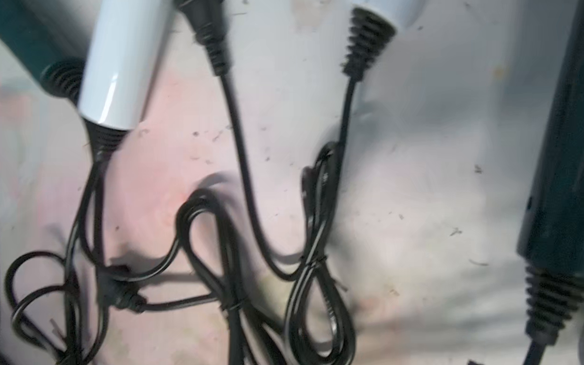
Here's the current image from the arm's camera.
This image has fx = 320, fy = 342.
Which sits in front relative to the camera, the loose plug at pixel (203,9) or the surface at (410,131)? Answer in a sentence. From the camera's viewpoint, the closer of the loose plug at pixel (203,9) and the surface at (410,131) is the surface at (410,131).
What's the camera depth reading for the surface at (336,288), in m? Tell me briefly. The surface at (336,288) sits 0.168m from the camera.
depth of the surface at (30,255)
(Unit: m) Tell me briefly. The surface at (30,255) is at a depth of 0.284m.
